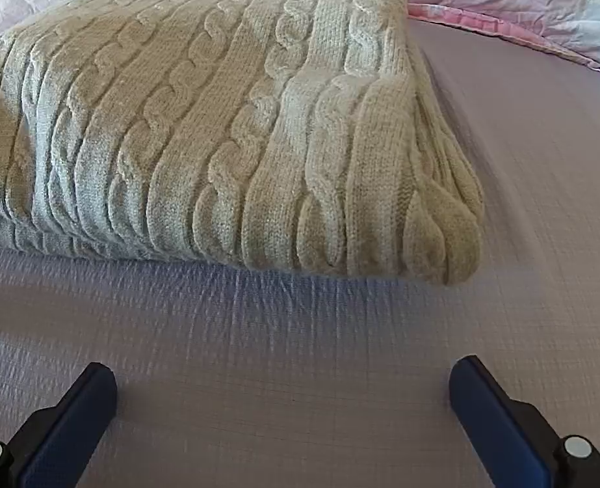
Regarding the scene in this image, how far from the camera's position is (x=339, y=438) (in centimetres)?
10.6

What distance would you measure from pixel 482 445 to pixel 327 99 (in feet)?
0.334

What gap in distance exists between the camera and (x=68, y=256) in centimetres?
13.0

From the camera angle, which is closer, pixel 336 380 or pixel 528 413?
pixel 528 413

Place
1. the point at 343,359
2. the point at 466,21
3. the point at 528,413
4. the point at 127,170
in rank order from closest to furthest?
the point at 528,413, the point at 127,170, the point at 343,359, the point at 466,21

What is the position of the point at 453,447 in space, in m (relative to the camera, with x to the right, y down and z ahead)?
(0.047, 0.061, 0.103)

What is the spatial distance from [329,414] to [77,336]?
0.088 meters

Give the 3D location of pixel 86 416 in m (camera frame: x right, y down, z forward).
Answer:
(-0.055, 0.044, 0.086)

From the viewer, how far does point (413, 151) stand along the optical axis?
96mm

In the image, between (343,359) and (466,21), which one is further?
(466,21)

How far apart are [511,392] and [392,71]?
10.8 centimetres

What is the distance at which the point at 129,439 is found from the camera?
0.335ft

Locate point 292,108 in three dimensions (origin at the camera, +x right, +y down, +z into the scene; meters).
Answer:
(-0.002, -0.038, 0.107)

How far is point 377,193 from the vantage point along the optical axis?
90 millimetres

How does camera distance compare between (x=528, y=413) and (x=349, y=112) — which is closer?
(x=528, y=413)

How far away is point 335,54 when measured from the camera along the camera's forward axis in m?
0.121

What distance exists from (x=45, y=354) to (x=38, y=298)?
0.024m

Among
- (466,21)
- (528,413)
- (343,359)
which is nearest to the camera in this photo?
(528,413)

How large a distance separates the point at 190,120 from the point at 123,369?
0.262 feet

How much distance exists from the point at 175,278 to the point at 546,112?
232 millimetres

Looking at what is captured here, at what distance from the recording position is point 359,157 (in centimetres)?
9.3

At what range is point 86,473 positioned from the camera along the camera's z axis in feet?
0.309

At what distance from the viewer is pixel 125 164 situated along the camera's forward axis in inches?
3.92
